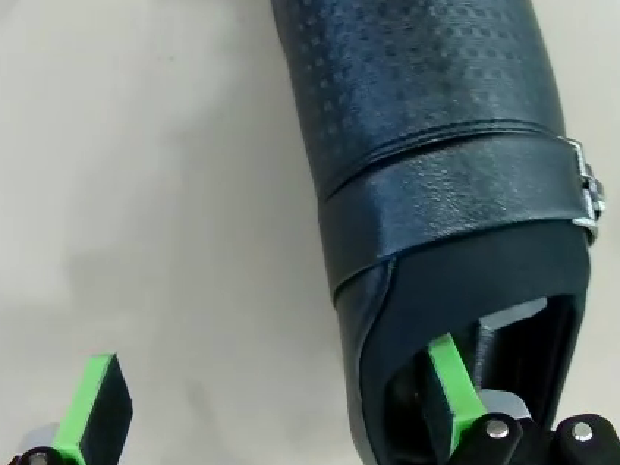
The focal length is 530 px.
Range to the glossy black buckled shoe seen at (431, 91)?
12.1 cm
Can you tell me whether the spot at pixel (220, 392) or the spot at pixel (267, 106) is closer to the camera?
the spot at pixel (267, 106)
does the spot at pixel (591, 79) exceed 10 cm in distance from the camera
yes
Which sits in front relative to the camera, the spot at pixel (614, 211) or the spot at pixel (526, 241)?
the spot at pixel (526, 241)
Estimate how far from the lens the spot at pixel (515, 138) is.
11.9 cm
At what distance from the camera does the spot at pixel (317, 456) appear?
25.4 cm
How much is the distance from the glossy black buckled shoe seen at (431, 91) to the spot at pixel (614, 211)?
16.1 cm
